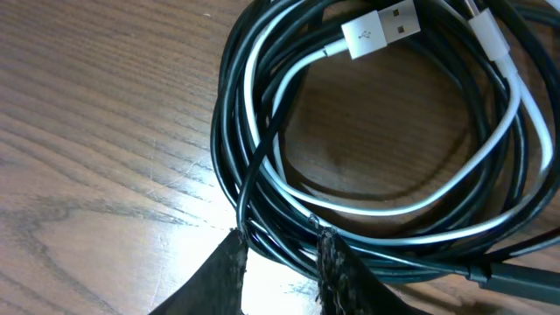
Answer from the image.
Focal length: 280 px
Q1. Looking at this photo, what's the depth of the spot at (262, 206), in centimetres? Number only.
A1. 12.5

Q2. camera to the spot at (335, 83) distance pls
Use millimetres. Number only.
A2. 124

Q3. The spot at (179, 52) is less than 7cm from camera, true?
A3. no

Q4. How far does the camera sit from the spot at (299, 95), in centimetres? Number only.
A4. 12.7

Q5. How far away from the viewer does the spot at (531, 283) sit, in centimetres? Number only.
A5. 11.6

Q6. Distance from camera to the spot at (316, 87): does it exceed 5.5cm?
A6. yes

